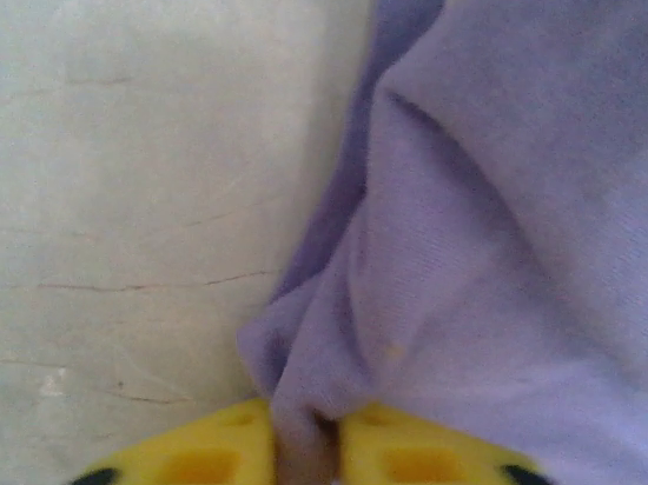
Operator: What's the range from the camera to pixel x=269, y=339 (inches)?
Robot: 3.3 inches
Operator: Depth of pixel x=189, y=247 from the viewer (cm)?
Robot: 8.0 centimetres
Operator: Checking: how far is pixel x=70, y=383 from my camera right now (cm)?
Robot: 8.0 centimetres
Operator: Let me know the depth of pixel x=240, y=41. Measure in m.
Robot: 0.074 metres
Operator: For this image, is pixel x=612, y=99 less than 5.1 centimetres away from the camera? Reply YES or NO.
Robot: NO
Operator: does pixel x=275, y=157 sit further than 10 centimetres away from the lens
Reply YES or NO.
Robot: NO
